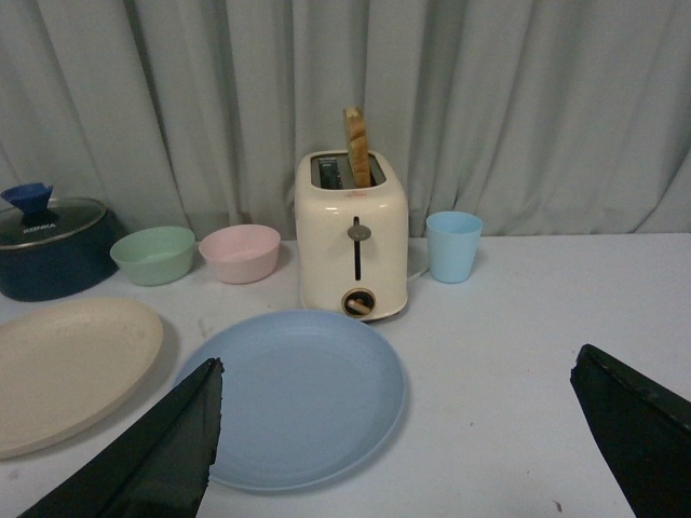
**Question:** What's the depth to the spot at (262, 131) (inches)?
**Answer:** 23.7 inches

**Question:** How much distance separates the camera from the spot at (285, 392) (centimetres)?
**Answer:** 43.3 centimetres

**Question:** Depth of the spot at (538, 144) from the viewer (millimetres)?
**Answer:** 630 millimetres

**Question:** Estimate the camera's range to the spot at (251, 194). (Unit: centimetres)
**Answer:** 66.1 centimetres

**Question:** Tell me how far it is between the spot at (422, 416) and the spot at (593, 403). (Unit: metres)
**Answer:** 0.336 metres

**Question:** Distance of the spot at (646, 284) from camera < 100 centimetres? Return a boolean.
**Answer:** True

